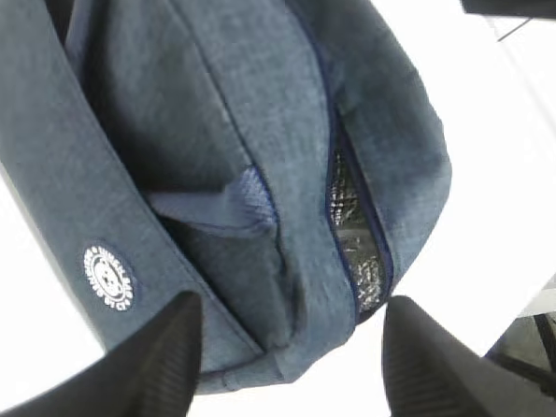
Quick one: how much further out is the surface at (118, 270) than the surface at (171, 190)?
3.5 cm

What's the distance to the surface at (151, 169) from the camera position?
17.6 cm

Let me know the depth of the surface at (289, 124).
14.4 cm

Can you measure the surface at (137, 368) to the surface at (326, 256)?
9.9 cm

